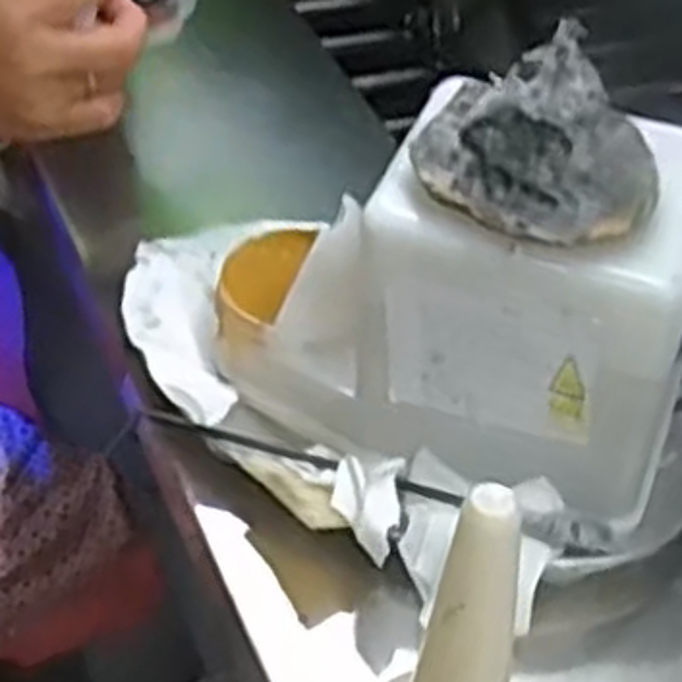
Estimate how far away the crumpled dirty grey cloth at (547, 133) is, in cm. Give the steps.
Endpoints: (420, 183), (599, 73)
True span ~ 9.0 cm
Apparent span = sqrt((599 - 420)**2 + (183 - 73)**2) = 210 px
Focal length ~ 1240 px
Distance from the camera = focal length * true span / apparent span = 1240 * 9.0 / 210 = 53.1 cm
